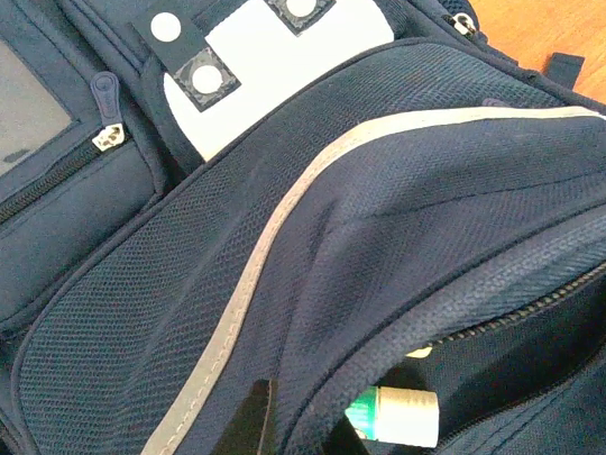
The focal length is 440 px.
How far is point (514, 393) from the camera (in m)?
0.18
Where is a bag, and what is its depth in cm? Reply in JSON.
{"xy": [222, 194], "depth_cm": 16.7}
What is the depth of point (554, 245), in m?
0.08
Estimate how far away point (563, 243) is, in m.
0.08
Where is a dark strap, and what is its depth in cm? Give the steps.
Location: (565, 66)
Opposite edges: (549, 61), (579, 74)
Size in pixels = √((579 − 549)² + (74 − 61)²) = 33 px
Real size ≈ 2.7 cm
Depth = focal length × real size / size in pixels = 440 × 2.7 / 33 = 36.0 cm
